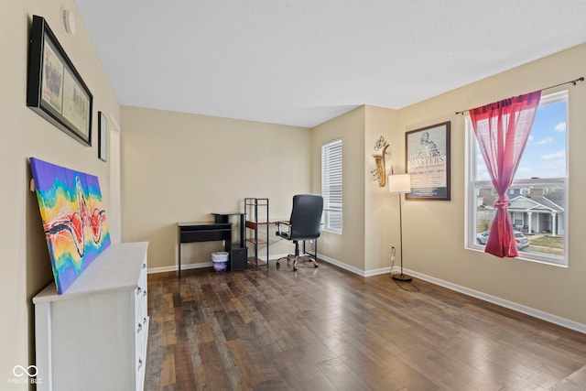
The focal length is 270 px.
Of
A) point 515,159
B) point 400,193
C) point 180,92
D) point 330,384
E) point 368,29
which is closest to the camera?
point 330,384

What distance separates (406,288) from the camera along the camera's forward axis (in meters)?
3.56

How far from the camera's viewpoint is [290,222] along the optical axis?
445 cm

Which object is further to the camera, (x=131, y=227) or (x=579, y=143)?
(x=131, y=227)

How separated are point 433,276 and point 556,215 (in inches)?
63.0

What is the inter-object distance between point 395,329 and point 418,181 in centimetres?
228

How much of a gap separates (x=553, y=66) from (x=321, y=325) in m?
3.34

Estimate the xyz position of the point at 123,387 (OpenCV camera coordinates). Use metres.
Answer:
(-0.83, 0.94, 1.32)

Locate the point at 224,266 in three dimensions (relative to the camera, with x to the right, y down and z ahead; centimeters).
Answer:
(-110, 115, 436)

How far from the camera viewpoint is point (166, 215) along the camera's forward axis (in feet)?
14.2

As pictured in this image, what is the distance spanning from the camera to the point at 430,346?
2195 millimetres

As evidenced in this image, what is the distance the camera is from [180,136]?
4.46 meters

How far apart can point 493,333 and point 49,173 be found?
344cm

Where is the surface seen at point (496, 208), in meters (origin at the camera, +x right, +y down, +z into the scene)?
(2.28, 0.14, 3.02)

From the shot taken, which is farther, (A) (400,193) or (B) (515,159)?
(A) (400,193)

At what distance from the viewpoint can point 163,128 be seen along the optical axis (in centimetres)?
435

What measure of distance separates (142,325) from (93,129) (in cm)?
177

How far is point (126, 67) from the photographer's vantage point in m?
2.90

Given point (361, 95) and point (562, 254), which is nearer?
point (562, 254)

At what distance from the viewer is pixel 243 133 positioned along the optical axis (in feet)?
16.2

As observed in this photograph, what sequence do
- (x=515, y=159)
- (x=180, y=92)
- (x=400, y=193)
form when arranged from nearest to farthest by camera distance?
(x=515, y=159)
(x=180, y=92)
(x=400, y=193)

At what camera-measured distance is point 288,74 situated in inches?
121

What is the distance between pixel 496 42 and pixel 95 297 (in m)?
3.51
